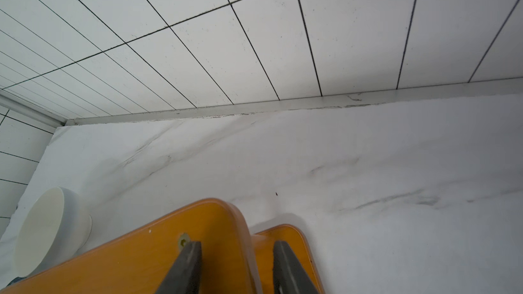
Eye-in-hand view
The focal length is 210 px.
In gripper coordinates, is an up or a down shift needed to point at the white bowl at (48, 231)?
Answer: Down.
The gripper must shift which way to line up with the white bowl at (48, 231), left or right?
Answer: Left.
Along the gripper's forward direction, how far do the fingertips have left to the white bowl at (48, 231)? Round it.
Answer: Approximately 17 cm.
